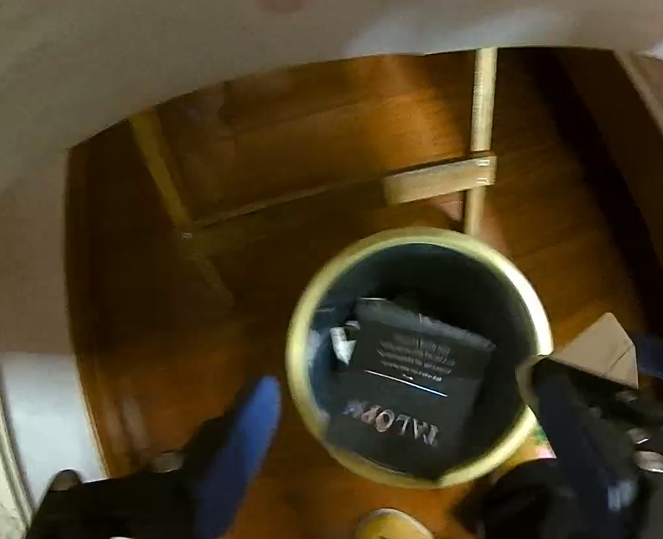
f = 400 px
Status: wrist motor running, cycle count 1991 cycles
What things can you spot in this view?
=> Round bin, black packaging, wooden floor, wooden frame, gripper fingers
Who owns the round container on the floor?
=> I can't tell from the photo who owns it.
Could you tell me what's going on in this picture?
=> A gripper is held above a round bin with black packaging inside, standing on a wooden floor near a light wooden frame.
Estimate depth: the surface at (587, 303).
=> 58.0 centimeters.
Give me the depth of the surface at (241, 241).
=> 51.6 centimeters.
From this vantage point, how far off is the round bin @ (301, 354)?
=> 35.4 centimeters.
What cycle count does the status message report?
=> The status message reports 1991 cycles.
